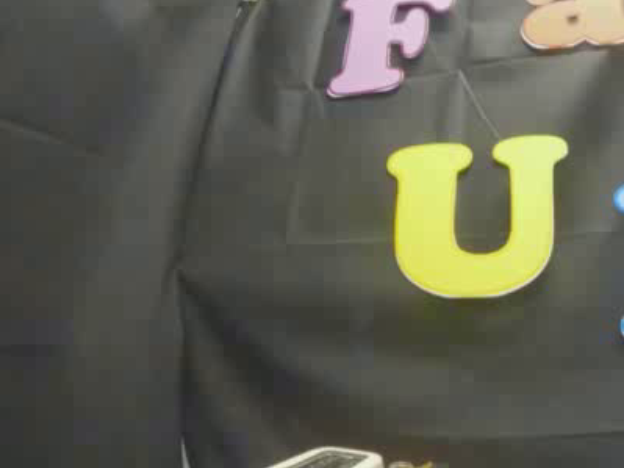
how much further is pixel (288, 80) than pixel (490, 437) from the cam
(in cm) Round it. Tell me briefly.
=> Around 44 centimetres, I think.
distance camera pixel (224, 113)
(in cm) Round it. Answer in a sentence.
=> It's about 124 centimetres away.
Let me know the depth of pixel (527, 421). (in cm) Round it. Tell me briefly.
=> 74 centimetres, roughly.
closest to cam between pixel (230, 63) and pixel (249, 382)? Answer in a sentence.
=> It's pixel (249, 382).
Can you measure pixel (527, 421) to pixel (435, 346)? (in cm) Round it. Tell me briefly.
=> Somewhere around 22 centimetres.
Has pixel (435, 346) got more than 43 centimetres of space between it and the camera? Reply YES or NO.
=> YES.
